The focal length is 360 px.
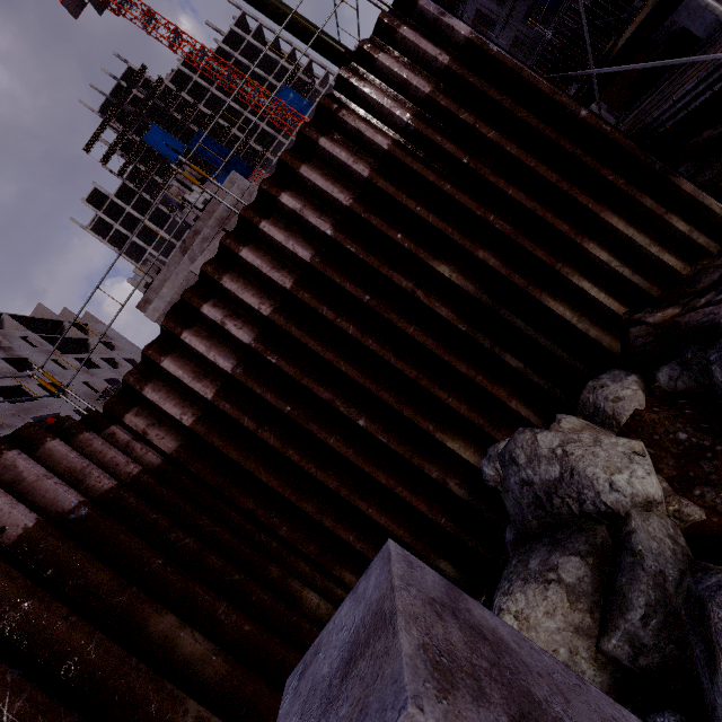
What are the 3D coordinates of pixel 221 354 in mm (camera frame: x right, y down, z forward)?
(-2067, -92, 5355)

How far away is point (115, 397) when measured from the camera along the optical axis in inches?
213

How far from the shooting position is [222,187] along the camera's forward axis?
18.3ft

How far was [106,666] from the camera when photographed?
2.63 meters

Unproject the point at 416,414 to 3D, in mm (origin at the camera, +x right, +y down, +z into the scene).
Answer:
(818, 785, 5289)

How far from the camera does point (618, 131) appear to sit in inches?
211

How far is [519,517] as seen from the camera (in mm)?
3760

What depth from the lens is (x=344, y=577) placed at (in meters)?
5.30

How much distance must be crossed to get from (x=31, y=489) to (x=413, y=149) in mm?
6290

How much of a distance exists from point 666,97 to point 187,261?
9.31m

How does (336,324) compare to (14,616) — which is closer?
(14,616)

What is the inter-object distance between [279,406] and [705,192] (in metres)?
7.06

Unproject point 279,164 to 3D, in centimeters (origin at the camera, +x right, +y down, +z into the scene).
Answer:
(-121, -292, 536)

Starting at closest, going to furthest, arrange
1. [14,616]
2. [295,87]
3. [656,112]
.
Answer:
[14,616] < [656,112] < [295,87]

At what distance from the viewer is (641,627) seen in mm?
2475

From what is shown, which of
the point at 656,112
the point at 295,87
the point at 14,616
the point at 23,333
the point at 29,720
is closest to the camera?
the point at 29,720

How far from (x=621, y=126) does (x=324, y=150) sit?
228 inches

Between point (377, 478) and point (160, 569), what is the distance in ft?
9.26

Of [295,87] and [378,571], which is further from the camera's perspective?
[295,87]

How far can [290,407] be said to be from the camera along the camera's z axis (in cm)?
531

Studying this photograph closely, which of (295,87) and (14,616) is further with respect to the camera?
(295,87)

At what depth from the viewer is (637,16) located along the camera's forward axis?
10.8m

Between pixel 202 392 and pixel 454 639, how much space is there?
5.10 meters
